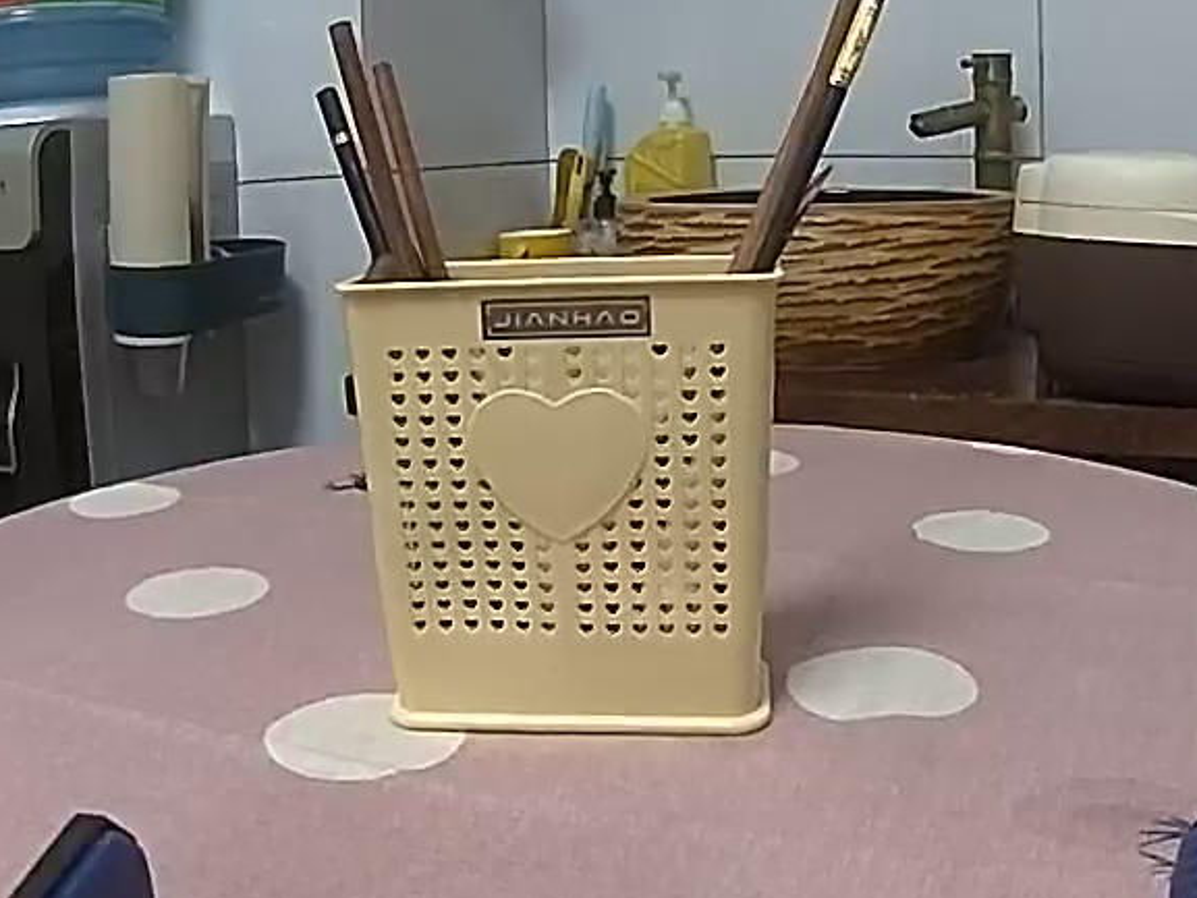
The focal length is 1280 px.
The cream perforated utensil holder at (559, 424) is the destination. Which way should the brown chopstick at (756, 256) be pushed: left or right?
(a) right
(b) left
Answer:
(b) left
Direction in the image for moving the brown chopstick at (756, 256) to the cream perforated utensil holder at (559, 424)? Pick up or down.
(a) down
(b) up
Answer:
(a) down
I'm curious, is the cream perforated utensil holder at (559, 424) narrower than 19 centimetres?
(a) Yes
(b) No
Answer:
(a) Yes
